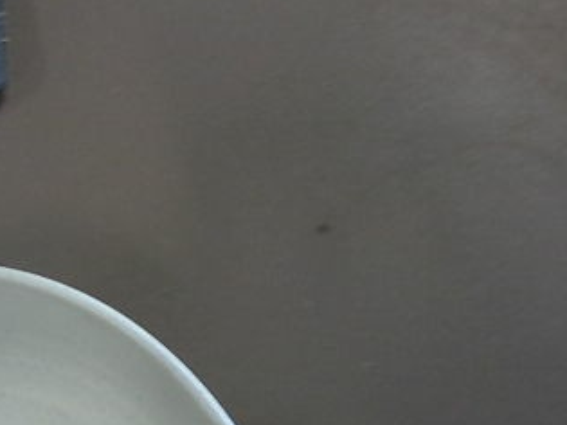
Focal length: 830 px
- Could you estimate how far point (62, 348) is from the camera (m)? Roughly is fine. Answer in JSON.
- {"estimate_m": 0.20}
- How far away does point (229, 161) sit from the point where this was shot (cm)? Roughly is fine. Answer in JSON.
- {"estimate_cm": 28}
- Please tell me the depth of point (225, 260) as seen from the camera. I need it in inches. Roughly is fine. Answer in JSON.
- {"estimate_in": 10}
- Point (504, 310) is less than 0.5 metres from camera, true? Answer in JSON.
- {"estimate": true}
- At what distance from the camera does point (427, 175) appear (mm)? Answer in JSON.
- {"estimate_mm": 255}
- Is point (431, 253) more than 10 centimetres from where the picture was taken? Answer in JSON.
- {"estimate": true}
